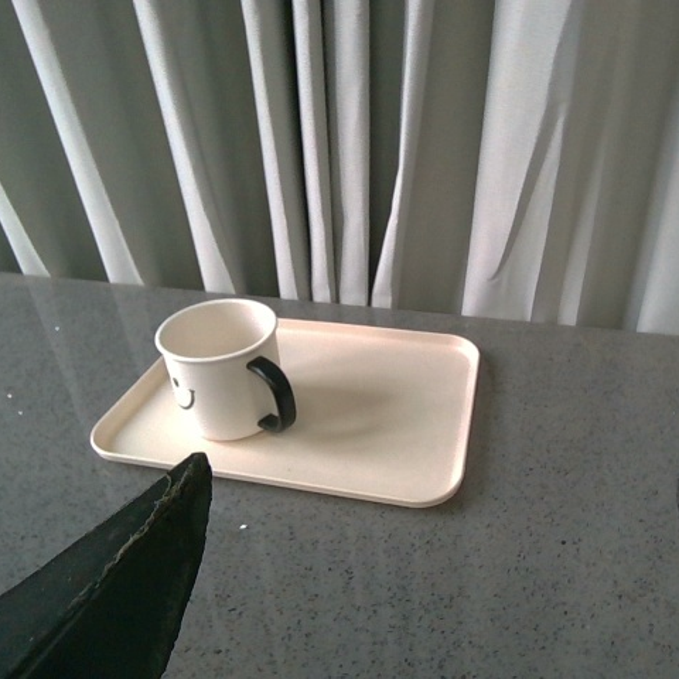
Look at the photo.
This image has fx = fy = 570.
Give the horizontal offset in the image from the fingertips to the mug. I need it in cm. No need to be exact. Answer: left by 17
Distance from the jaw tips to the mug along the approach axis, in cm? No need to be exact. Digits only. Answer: 35
